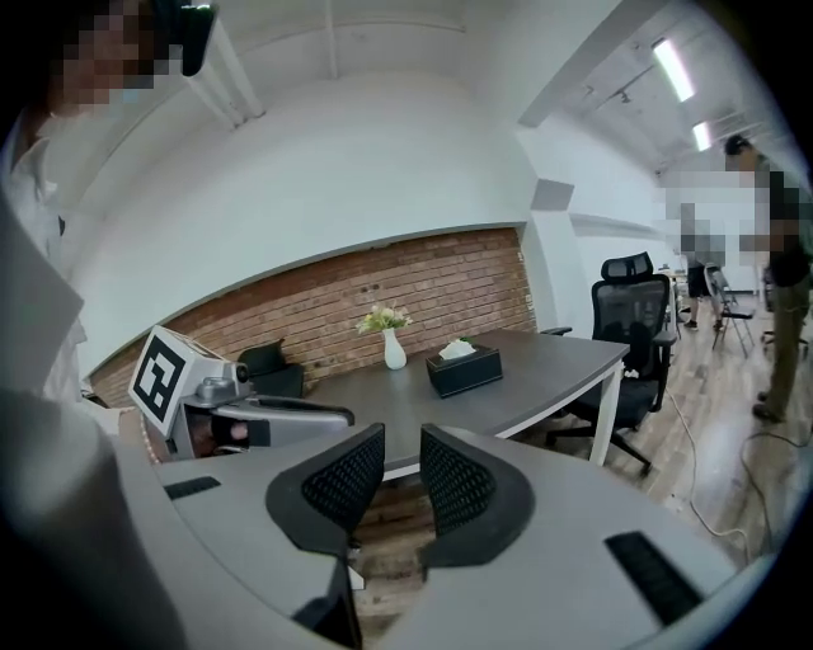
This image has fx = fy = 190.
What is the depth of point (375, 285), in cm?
109.2
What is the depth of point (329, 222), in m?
0.91
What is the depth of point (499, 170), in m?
1.02
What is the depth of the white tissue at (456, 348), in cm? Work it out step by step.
Real span: about 10.3 cm
Edge pixels: (439, 352), (470, 345)
Apparent span = sqrt((470 - 439)^2 + (352 - 345)^2) = 32 px
Depth = focal length * real span / apparent span = 190 * 10.3 / 32 = 61.2 cm
